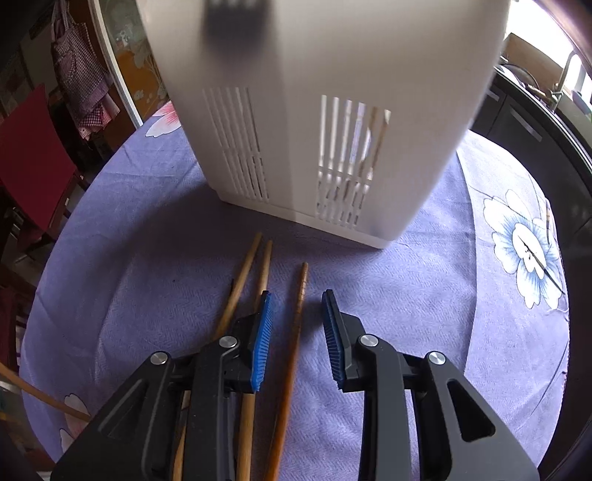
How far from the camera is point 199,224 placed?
16.1 centimetres

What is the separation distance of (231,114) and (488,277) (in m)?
0.206

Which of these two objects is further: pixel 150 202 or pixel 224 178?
pixel 150 202

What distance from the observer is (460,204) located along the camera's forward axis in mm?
163

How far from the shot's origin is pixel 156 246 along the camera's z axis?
154mm

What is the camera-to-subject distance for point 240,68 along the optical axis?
65mm

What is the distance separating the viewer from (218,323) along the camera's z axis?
12.6 cm

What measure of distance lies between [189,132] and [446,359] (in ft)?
0.533

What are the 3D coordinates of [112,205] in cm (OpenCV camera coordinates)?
(-19.0, -4.0, 18.0)

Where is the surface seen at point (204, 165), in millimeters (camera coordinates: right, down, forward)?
(-58, -51, 133)

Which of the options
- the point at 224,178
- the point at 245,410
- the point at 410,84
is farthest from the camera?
the point at 224,178

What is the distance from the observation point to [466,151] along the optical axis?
0.203 meters

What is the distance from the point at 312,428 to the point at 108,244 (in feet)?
0.707

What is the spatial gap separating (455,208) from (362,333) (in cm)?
15.1

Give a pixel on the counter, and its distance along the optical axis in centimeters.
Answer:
(147,266), 14.5 centimeters

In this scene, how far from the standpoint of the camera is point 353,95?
6.2 centimetres

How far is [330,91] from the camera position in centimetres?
6.4

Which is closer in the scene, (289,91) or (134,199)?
(289,91)

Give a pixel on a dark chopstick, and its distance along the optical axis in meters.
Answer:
(293, 333), 0.121 meters
